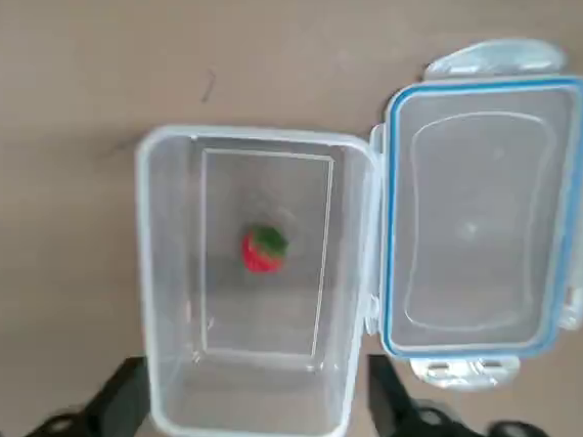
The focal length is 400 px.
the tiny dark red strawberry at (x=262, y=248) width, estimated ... 3.3 cm.
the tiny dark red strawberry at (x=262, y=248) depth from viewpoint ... 27.9 cm.
